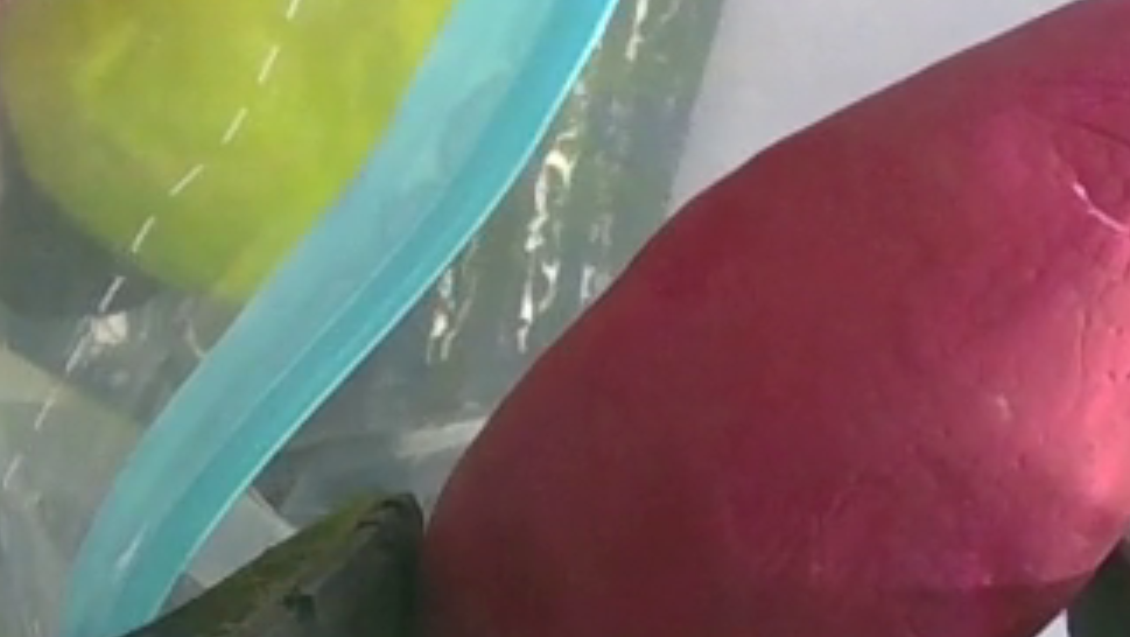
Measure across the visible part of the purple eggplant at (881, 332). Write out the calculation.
Actual size ≈ 4.4 cm
Edge pixels: (719, 183), (1113, 545)
Size in pixels = √((1113 - 719)² + (545 - 183)²) = 535 px
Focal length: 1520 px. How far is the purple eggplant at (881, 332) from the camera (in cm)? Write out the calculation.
Distance from the camera = focal length · actual size / size in pixels = 1520 · 4.4 / 535 = 12.5 cm
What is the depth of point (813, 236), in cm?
12.1
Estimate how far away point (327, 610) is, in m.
0.121
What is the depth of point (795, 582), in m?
0.118
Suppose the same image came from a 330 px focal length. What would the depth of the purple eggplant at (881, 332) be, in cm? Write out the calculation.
Distance from the camera = focal length · actual size / size in pixels = 330 · 4.4 / 535 = 2.7 cm
